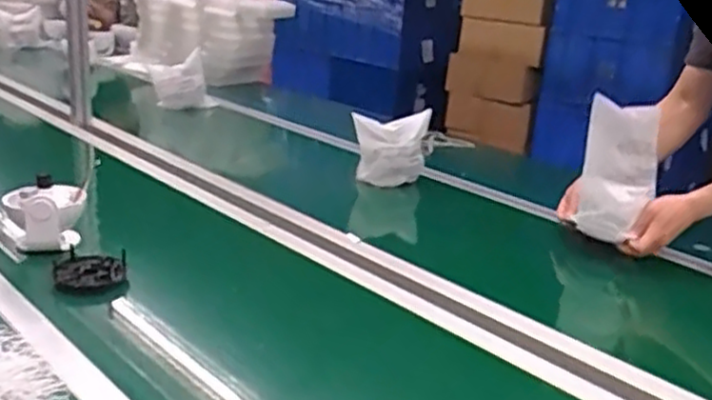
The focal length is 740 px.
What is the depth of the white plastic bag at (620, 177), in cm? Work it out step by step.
Opposite edges: (632, 106), (608, 243)
Physical size ≈ 23.2 cm
Size in pixels = √((632 − 608)² + (243 − 106)²) = 139 px
Depth = focal length × physical size / size in pixels = 740 × 23.2 / 139 = 123.5 cm
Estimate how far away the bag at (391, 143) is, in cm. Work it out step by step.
Opposite edges: (350, 113), (432, 113)
Physical size ≈ 17.8 cm
Size in pixels = 432 − 350 = 82 px
Depth = focal length × physical size / size in pixels = 740 × 17.8 / 82 = 160.6 cm
